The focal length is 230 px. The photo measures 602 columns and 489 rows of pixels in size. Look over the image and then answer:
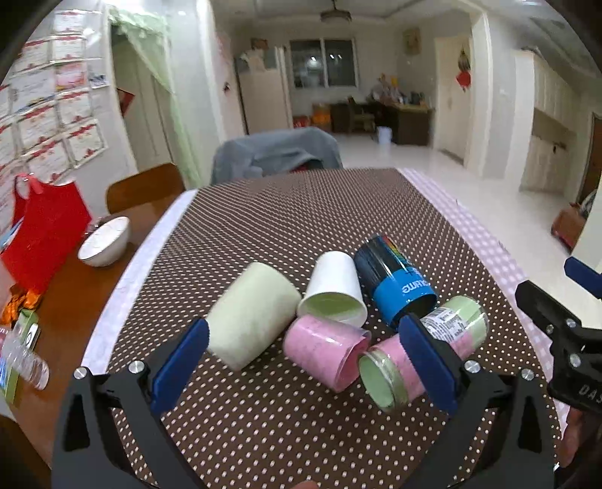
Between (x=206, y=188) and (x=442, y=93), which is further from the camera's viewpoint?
(x=442, y=93)

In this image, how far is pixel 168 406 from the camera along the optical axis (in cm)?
6.2

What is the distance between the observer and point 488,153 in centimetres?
206.9

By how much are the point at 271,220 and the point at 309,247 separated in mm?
122

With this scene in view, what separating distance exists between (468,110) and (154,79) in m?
3.998

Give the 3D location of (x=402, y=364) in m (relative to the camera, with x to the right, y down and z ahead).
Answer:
(0.080, 0.090, 0.158)

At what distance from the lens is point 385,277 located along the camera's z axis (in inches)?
9.62

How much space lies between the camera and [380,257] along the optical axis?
263 millimetres

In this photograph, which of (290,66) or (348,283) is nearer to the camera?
(348,283)

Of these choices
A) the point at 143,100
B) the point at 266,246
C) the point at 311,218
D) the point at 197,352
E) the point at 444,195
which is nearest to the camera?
the point at 197,352

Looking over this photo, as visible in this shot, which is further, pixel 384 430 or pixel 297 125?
pixel 297 125

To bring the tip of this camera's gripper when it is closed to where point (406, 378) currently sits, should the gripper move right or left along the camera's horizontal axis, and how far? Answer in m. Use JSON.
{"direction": "right", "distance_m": 0.081}

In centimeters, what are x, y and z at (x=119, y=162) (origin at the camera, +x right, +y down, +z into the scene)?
(-110.1, -53.9, 98.9)

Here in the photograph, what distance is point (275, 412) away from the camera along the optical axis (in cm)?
19.2

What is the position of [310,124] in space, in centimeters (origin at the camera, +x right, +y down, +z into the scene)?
(14.5, -256.5, 414.7)

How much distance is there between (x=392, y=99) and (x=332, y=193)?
172.69 inches

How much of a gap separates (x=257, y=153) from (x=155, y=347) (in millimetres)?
771

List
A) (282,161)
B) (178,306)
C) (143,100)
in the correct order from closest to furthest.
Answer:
(178,306) < (282,161) < (143,100)

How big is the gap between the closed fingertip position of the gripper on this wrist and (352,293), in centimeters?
10.8

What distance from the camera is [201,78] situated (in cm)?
153.3

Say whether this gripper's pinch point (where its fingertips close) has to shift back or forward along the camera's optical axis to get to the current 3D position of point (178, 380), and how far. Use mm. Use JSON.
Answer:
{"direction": "back", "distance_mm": 58}

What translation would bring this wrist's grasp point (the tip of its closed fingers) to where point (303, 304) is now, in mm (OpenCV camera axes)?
(1, 19, 105)

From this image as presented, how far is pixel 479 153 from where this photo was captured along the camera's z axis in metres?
2.151

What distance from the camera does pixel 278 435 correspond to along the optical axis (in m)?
0.173

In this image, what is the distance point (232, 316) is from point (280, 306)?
0.051 metres

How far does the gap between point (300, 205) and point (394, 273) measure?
0.308 m

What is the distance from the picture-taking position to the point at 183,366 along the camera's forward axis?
79 millimetres
